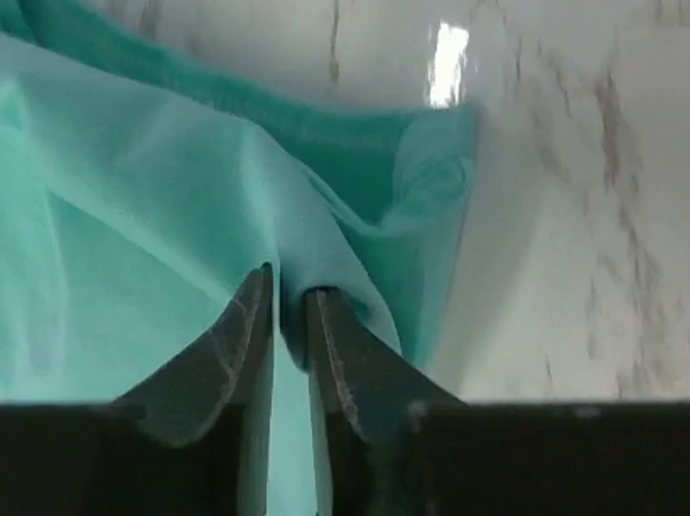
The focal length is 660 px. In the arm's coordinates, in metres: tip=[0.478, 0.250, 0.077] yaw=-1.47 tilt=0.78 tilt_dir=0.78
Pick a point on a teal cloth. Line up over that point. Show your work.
Teal cloth: at (88, 182)
Going straight down, the gripper lands at: (288, 285)
Gap right in the image ≈ -0.069 m
Gap up in the image ≈ 0.013 m
Image right, in the arm's axes = (cos(yaw), sin(yaw)) = (cos(-1.47), sin(-1.47)) = (0.101, -0.995)
Image up, in the arm's axes = (-sin(yaw), cos(yaw)) = (0.995, 0.101)
Move = gap right · image right + gap up · image up = -0.069 · (0.101, -0.995) + 0.013 · (0.995, 0.101) = (0.006, 0.070) m
Goal = tip + move = (0.478, 0.250) + (0.006, 0.070) = (0.484, 0.320) m
Length of the move = √(0.006² + 0.070²) = 0.070 m
Lined up before moving (within 0.02 m)? 0.070 ≥ 0.02, so no
